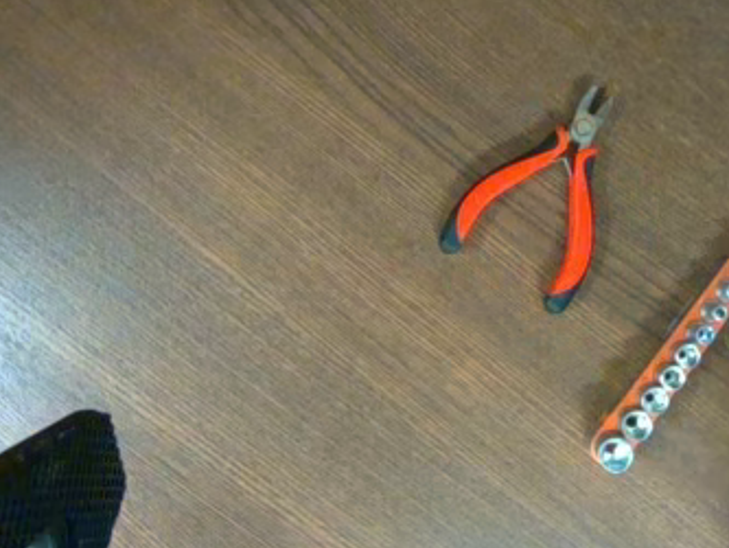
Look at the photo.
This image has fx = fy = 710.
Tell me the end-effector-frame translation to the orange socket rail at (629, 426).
right: 0.081 meters, then down: 0.169 meters, then forward: 0.178 meters
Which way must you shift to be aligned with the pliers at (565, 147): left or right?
right
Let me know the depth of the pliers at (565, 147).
~0.348 meters
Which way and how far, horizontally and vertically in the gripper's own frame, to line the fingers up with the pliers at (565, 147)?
right: 0.054 meters, then down: 0.060 meters
